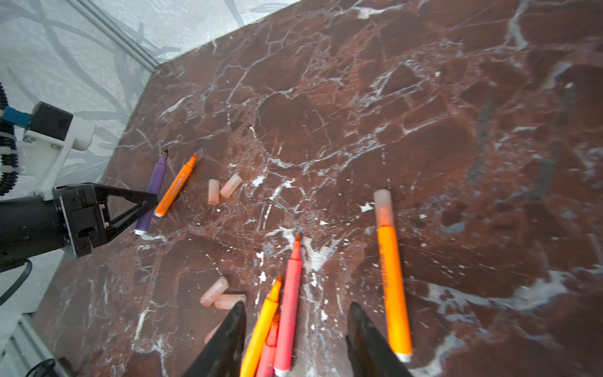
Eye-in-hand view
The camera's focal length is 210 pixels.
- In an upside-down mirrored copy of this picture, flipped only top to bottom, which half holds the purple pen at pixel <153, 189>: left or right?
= left
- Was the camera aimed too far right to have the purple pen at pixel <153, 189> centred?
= yes
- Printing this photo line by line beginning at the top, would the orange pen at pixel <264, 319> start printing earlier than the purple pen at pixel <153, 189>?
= no
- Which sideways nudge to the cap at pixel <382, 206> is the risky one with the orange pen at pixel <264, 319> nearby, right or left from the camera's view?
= left
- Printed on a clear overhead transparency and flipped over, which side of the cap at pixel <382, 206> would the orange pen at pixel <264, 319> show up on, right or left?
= right
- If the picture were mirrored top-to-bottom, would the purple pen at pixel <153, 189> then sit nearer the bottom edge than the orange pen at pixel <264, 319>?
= yes
